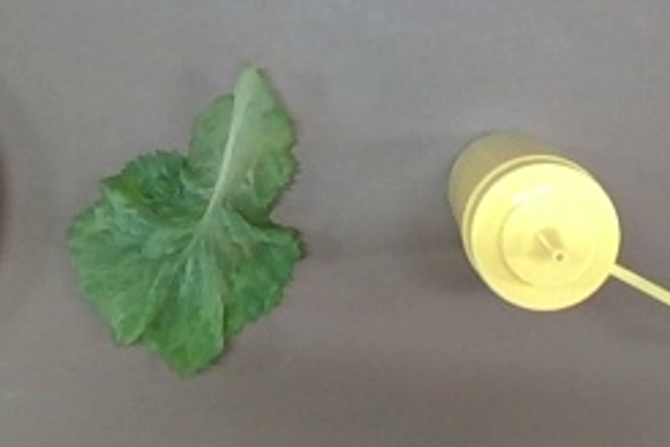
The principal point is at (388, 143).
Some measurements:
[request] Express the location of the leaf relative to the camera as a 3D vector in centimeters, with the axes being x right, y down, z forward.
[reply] (-11.2, 6.4, 58.1)
